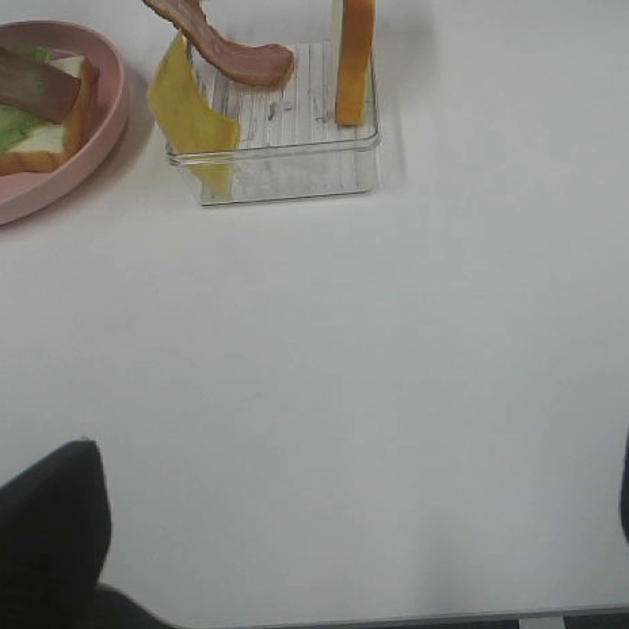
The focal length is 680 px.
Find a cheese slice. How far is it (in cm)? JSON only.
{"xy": [358, 54], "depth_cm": 43.7}
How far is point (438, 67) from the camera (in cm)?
51.3
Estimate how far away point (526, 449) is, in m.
0.336
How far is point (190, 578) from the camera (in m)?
0.314
